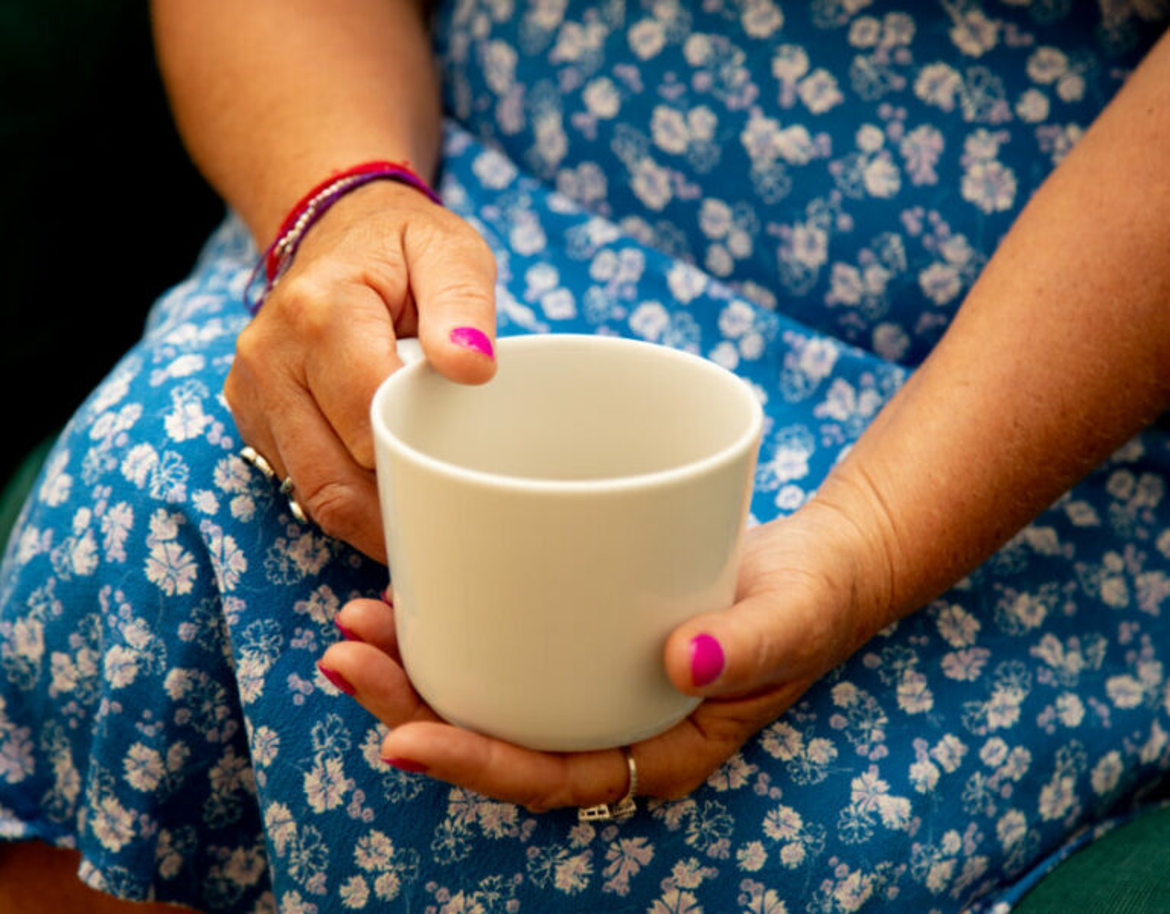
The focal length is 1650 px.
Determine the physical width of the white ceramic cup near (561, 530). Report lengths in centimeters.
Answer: 8.1 centimeters.
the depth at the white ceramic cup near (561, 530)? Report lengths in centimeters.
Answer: 30.0 centimeters.
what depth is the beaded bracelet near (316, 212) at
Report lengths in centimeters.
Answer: 44.5 centimeters.
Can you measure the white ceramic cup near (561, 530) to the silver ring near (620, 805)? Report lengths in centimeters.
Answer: 9.1 centimeters.
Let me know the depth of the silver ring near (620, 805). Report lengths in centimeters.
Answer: 36.4 centimeters.
